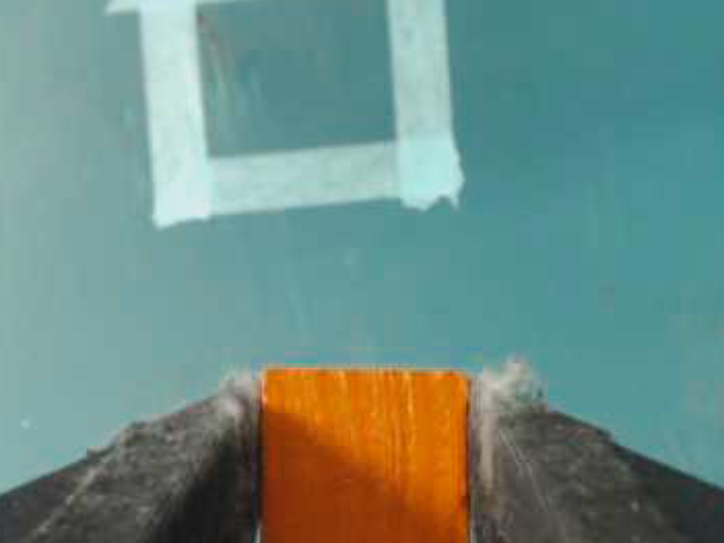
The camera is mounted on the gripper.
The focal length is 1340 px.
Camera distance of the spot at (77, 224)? 28.8 centimetres.
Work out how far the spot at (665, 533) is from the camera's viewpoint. 10.1 centimetres.
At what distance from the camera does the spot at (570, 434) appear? 13.2 centimetres.
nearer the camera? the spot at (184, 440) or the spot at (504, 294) The spot at (184, 440).
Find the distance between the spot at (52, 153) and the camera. 29.0 centimetres.
